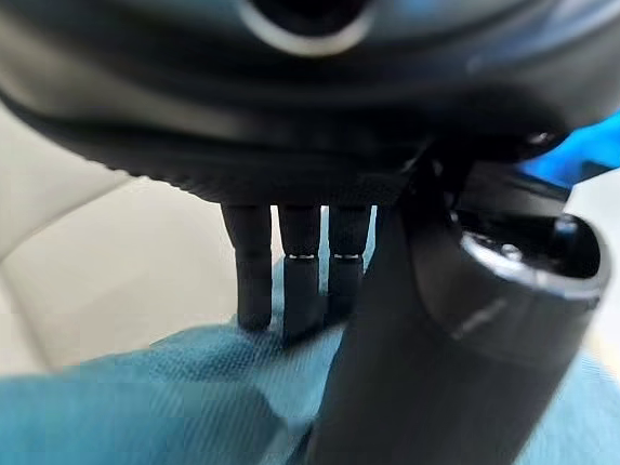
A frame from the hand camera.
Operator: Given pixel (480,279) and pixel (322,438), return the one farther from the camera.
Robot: It's pixel (322,438).
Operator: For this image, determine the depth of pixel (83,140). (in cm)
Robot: Close to 7.1 cm.
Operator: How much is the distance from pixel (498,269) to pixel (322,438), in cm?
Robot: Just about 7.5 cm.
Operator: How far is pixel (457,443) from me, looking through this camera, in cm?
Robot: Its depth is about 7.4 cm.
